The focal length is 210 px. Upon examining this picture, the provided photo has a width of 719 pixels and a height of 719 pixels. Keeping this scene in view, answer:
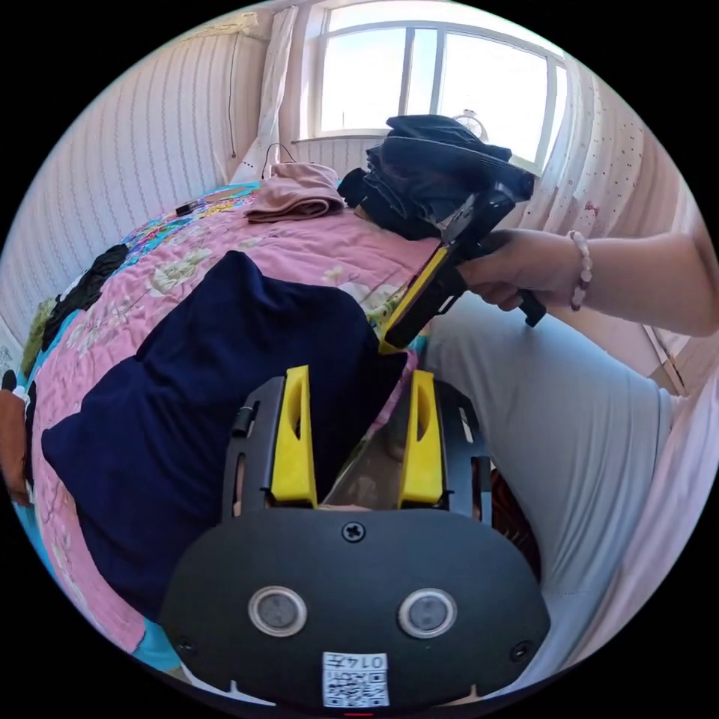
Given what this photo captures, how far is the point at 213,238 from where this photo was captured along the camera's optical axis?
1.645 ft

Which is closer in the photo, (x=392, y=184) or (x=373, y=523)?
(x=373, y=523)

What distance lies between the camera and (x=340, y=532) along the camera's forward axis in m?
0.04

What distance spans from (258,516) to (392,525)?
0.04 metres

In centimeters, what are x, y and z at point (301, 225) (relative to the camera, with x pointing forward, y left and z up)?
(52.2, 18.2, 41.6)

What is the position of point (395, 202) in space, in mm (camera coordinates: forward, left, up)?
(481, -92, 459)

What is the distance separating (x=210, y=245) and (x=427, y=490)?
0.76m

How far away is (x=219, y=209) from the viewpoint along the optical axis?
2.517 ft

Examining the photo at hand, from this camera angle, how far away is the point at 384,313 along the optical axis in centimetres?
32.0

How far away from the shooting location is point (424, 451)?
0.244ft

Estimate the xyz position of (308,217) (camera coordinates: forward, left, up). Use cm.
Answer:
(56.2, 17.6, 47.7)

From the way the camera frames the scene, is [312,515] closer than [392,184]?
Yes

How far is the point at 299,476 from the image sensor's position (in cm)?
6.5

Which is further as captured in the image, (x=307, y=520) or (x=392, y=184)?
(x=392, y=184)

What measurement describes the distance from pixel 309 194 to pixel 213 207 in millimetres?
808

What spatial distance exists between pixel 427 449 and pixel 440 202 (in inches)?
25.31

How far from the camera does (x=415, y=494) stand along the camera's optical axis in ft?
0.20

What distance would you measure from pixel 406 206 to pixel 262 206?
19.20 inches

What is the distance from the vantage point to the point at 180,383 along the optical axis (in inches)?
7.58

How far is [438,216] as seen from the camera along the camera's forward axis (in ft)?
1.59
